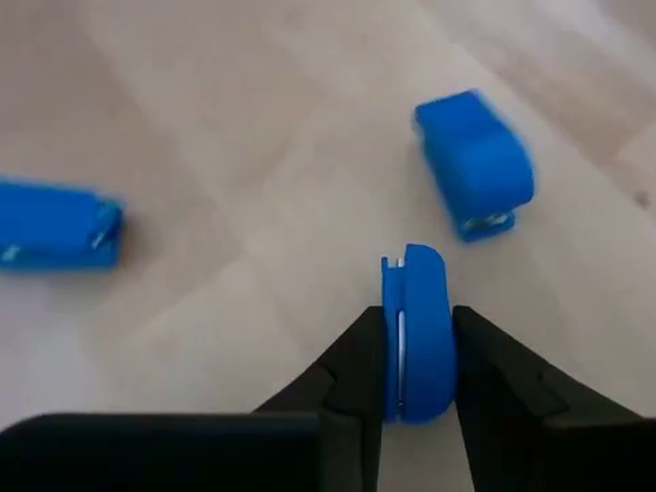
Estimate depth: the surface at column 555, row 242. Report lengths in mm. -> 110
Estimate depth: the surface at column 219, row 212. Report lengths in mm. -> 123
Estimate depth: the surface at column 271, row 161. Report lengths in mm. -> 126
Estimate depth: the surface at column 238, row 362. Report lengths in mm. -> 109
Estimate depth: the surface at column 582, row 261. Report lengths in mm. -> 107
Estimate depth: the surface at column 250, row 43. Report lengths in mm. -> 141
